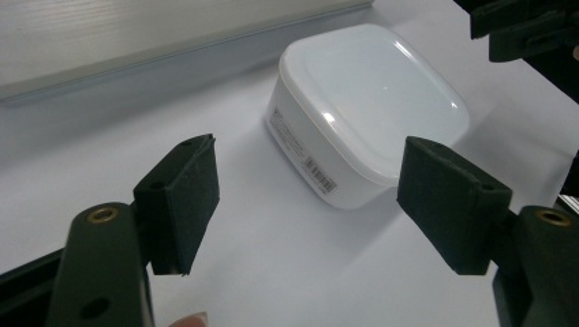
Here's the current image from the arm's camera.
Q: Verify: the spot at pixel 451,308 has smaller depth from the camera than the spot at pixel 307,314.
A: no
Q: Which is nearer to the camera, would you say: the spot at pixel 357,30 or the spot at pixel 14,131?
A: the spot at pixel 14,131
Q: Could you estimate how far the container at 369,111 is from the camera?
A: 18.1 centimetres
